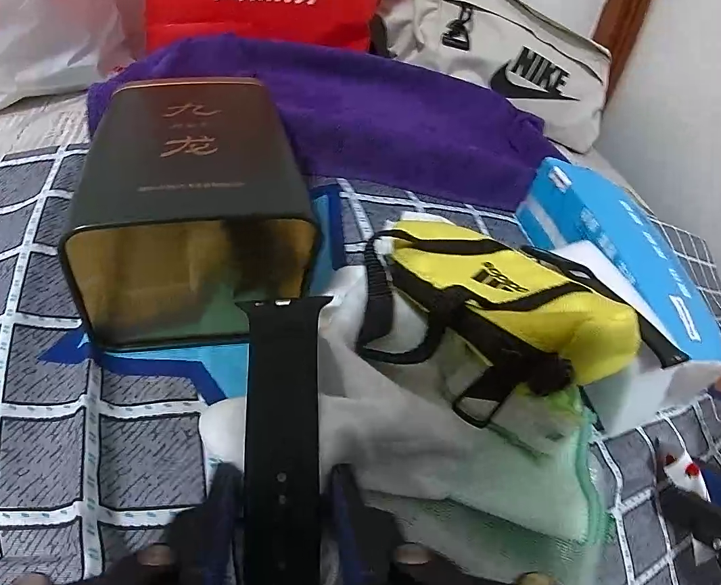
> Tell which is farther away: pixel (168, 159) or pixel (159, 566).
pixel (168, 159)
> What distance separates pixel (235, 168) from the camera?
12.5 cm
> the depth at pixel (187, 88)?
16.5 cm
> What's the depth to pixel (368, 563)?
7.1 cm
> Could you estimate how far pixel (230, 200) is from the camera?
11.4 cm
> Please verify whether the lens is less than 27 cm from pixel (538, 565). (yes/no)
yes
> Find the distance between pixel (168, 159) and pixel (187, 88).
7.0 cm
